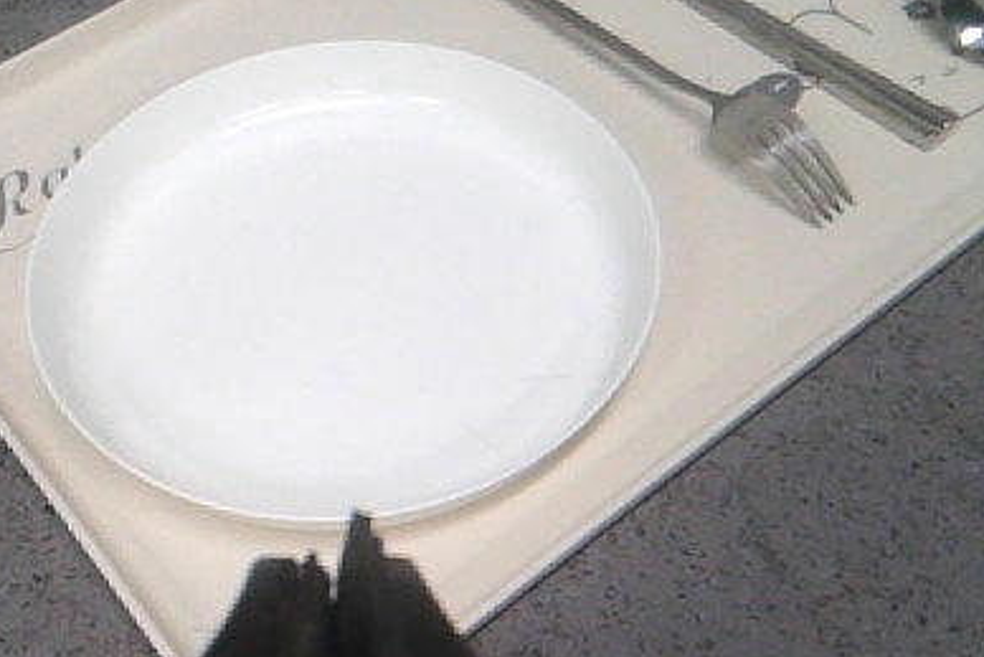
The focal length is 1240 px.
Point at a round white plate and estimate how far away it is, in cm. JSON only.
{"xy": [346, 280], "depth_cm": 37.9}
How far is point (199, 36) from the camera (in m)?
0.461
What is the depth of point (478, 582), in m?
0.316
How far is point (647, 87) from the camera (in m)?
0.425
